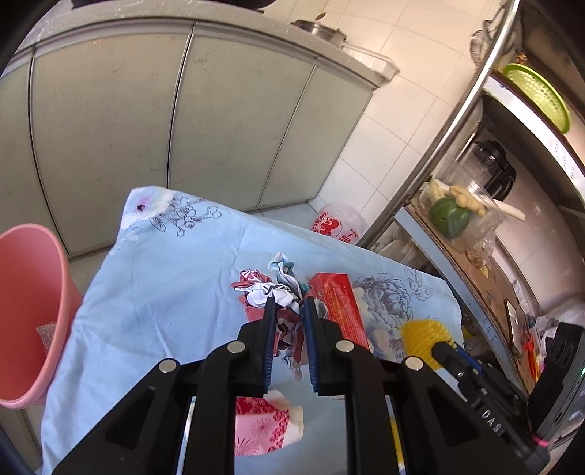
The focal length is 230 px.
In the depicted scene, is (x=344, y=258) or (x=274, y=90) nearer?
(x=344, y=258)

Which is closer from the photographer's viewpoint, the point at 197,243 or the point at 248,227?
the point at 197,243

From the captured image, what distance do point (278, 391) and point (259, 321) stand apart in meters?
0.119

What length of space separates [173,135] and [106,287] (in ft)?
1.607

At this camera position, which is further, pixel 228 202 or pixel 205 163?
pixel 228 202

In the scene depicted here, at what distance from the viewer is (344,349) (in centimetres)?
7.6

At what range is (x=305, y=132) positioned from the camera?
2.527 feet

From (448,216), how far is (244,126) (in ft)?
1.994

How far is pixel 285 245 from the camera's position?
276 millimetres

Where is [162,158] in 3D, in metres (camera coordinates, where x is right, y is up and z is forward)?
(-0.359, 0.249, 0.516)

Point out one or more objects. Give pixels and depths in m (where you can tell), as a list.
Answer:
- crumpled paper wad (277, 292): 0.123 m
- smooth pink bin (33, 311)

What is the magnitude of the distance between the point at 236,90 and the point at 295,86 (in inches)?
7.85

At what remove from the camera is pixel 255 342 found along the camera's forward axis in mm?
85

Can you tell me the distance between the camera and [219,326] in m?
0.191

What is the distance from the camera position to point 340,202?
104.1 cm

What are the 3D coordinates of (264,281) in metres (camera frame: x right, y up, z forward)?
(-0.018, -0.022, 0.143)

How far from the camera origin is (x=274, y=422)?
12.3cm

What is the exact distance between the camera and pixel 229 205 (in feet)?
2.786
